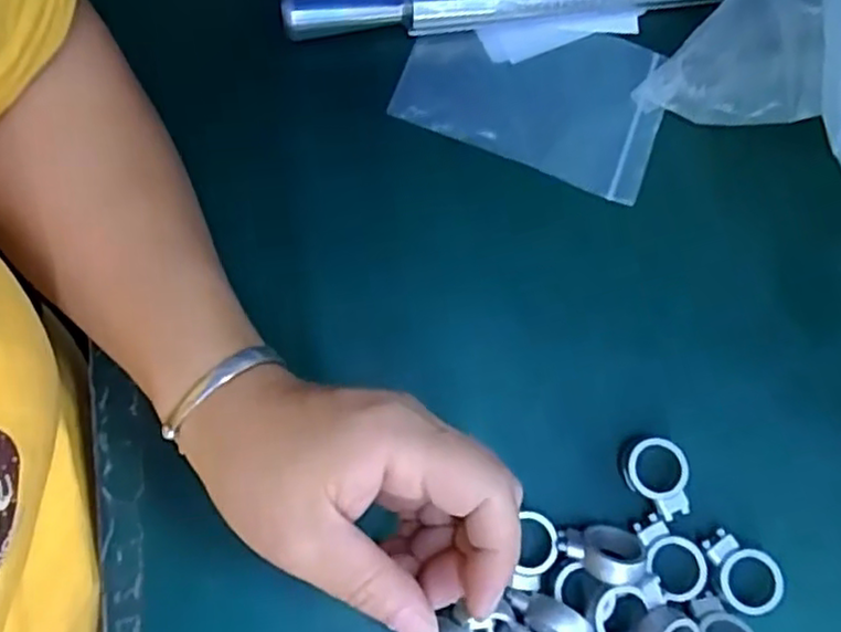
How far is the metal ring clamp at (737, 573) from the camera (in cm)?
30.0
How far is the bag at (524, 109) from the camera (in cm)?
34.5
